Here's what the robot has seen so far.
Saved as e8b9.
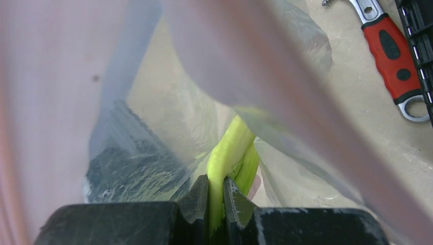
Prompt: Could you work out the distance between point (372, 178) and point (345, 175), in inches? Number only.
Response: 1.3

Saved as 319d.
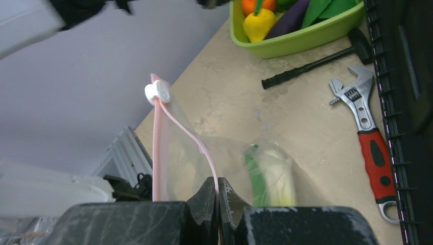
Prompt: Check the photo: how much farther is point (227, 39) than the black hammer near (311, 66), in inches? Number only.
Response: 6.7

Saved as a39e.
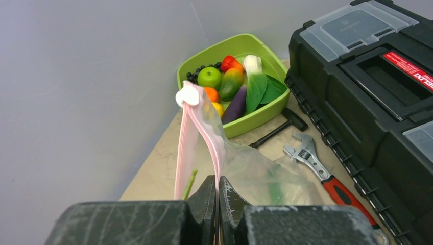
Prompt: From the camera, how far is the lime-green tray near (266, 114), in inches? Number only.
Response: 21.0

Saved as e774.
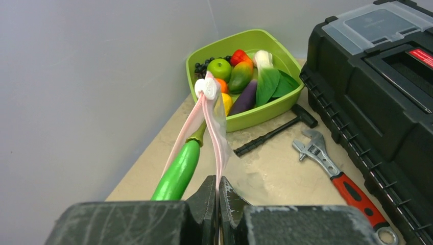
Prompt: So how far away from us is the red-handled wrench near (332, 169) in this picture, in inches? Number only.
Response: 17.2

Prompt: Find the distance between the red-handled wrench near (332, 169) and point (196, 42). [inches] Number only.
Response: 22.1

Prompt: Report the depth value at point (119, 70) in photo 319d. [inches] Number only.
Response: 22.6

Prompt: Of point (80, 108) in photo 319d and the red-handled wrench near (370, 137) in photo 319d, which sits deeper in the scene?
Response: point (80, 108) in photo 319d

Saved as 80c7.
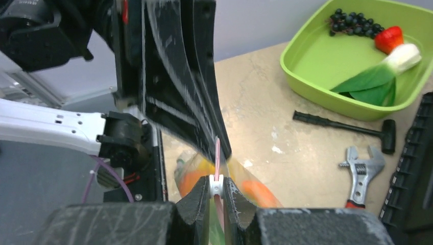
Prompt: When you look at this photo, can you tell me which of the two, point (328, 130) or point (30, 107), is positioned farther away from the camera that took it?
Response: point (328, 130)

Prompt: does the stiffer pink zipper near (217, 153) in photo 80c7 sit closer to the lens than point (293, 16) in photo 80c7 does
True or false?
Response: True.

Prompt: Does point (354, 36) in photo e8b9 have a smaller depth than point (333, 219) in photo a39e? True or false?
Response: False.

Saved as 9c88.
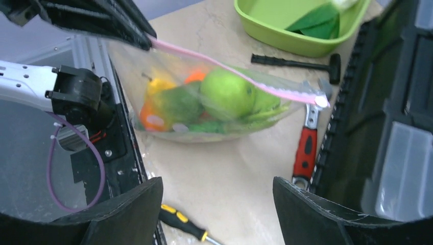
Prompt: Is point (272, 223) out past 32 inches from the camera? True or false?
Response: False.

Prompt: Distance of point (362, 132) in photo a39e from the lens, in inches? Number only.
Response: 11.6

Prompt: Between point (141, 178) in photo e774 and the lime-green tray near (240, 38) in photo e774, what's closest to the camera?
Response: point (141, 178) in photo e774

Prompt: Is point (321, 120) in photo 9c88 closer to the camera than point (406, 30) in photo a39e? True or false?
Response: False.

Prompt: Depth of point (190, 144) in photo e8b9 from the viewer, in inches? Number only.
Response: 13.1

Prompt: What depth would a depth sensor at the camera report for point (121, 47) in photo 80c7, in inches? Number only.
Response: 6.3

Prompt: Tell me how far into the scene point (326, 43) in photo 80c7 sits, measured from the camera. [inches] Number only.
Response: 24.8

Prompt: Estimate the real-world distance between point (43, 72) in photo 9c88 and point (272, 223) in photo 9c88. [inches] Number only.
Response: 18.3

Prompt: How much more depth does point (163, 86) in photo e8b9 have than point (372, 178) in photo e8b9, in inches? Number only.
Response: 4.5

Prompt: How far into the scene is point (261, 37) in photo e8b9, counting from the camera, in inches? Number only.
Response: 11.5

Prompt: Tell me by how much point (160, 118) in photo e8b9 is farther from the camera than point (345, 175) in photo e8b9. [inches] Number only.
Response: 4.1

